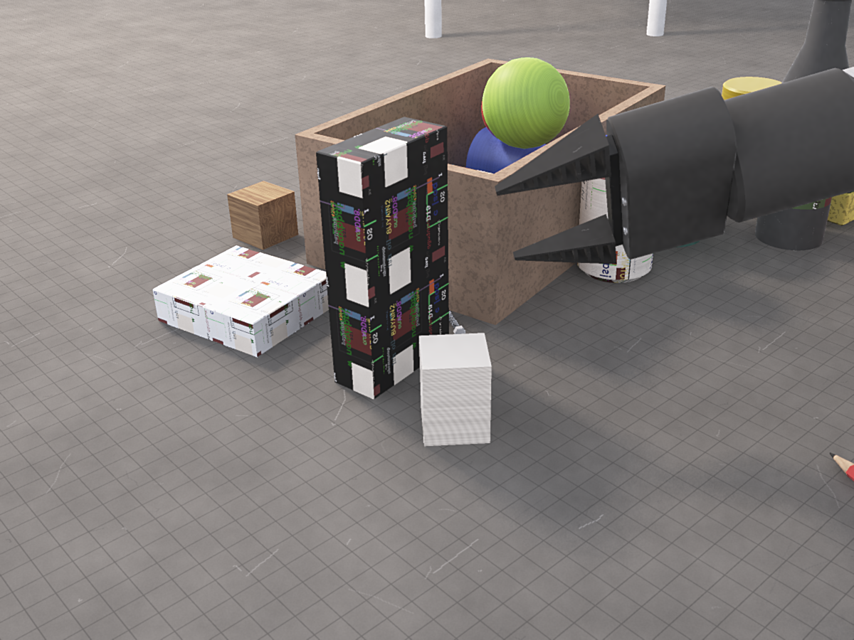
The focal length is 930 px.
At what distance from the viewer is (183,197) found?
0.983 m

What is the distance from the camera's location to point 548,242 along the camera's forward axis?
584mm

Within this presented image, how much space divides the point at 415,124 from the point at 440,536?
0.273 m

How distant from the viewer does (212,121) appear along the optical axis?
1.213 meters

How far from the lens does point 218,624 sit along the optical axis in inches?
18.61

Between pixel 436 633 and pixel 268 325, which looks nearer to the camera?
pixel 436 633

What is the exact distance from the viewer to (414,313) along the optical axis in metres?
0.654

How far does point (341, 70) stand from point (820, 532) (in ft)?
3.591

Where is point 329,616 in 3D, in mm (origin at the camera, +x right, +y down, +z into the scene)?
(-50, 152, 476)

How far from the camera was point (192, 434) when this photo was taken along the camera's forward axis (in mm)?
615

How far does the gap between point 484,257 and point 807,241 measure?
1.064 ft

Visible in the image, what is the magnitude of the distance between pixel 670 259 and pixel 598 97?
0.194 metres

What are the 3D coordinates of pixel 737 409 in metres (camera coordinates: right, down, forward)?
(0.210, 0.060, 0.628)

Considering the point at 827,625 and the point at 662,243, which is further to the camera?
the point at 662,243

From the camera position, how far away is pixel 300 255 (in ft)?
2.794

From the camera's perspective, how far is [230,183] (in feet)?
3.328

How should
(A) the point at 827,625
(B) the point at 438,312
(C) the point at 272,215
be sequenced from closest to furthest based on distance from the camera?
(A) the point at 827,625
(B) the point at 438,312
(C) the point at 272,215

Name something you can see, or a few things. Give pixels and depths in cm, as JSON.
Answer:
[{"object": "block", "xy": [455, 389], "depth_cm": 57.9}, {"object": "box", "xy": [385, 249], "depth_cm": 60.5}]
